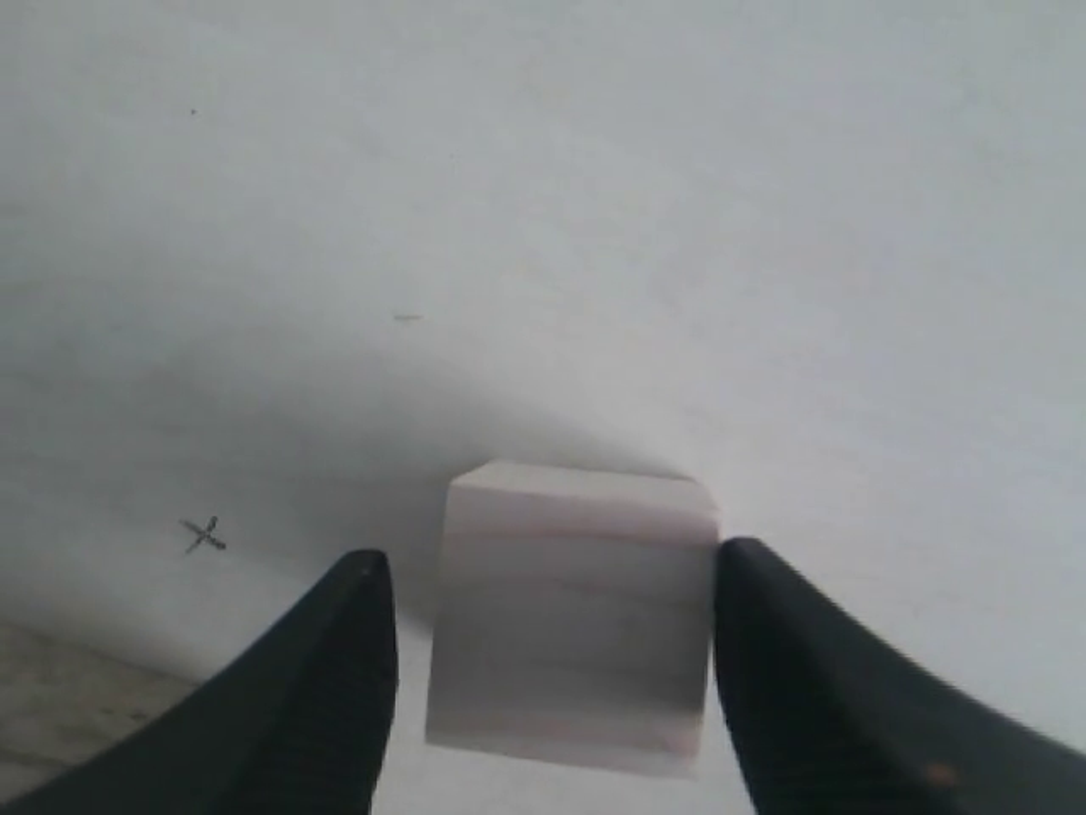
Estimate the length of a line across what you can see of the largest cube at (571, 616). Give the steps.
True size ≈ 3.9 cm
Edge pixels: (441, 603), (708, 631)
Apparent size = √((708 − 441)² + (631 − 603)²) = 268 px
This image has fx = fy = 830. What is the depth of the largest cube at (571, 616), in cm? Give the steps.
Distance = focal length × true size / apparent size = 830 × 3.9 / 268 = 12.1 cm
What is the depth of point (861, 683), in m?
0.080
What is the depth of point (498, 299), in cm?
16.5
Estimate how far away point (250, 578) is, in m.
0.168
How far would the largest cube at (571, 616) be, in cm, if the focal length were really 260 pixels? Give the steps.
Distance = focal length × true size / apparent size = 260 × 3.9 / 268 = 3.8 cm
